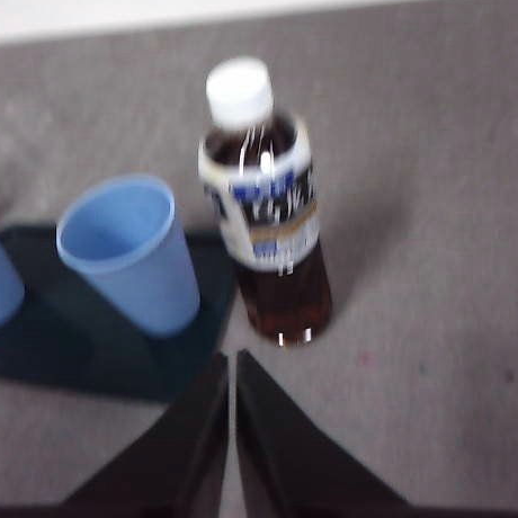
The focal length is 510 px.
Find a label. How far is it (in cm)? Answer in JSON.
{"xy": [264, 205], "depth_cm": 26.2}
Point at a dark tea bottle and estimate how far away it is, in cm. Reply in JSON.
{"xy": [255, 154], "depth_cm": 25.0}
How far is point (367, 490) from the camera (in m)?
0.069
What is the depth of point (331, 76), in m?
0.576
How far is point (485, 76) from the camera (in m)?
0.519
